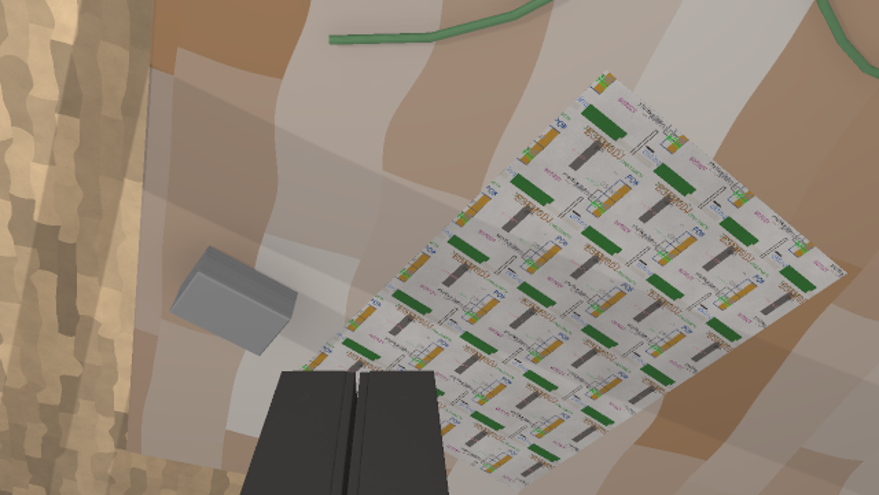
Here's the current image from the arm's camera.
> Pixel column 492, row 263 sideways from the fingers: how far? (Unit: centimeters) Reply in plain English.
The left/right displacement of pixel column 492, row 263 relative to the tool tip is 4.9 cm to the right.
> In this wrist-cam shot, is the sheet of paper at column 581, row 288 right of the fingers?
Yes.
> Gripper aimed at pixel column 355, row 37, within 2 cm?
No.
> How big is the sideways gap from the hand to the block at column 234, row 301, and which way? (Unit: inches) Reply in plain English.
Centering the tool tip on the block at column 234, row 301 calls for a sideways translation of 4.3 in to the left.
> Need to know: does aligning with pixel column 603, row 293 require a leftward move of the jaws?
No.
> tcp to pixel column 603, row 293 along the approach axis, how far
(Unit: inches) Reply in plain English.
The forward offset of pixel column 603, row 293 from the gripper's fingertips along the gripper's axis is 12.5 in.
